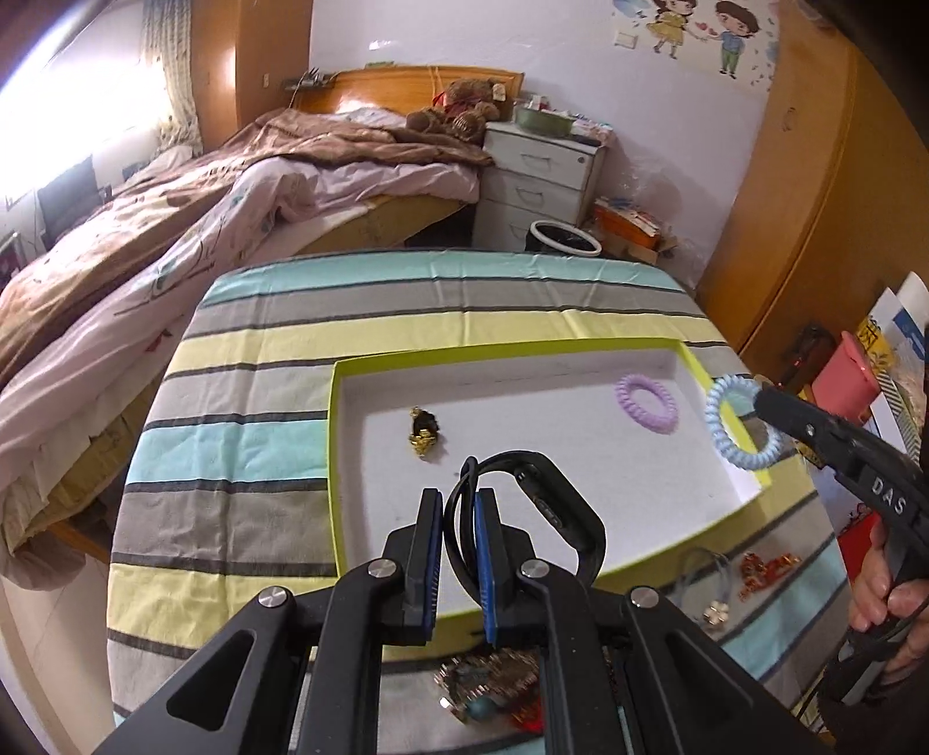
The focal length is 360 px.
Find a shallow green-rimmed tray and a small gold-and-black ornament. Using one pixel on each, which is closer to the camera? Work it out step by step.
Shallow green-rimmed tray: at (332, 465), depth ≈ 17.0 cm
Small gold-and-black ornament: at (423, 432), depth ≈ 20.1 cm
Comparison: 17.0 < 20.1
Closer to the camera: shallow green-rimmed tray
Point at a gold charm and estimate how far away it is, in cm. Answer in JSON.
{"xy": [705, 586], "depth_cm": 16.5}
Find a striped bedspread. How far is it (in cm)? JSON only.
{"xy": [245, 441], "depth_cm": 19.8}
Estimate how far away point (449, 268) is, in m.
0.347
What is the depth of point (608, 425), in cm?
23.6
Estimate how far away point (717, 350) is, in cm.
32.2
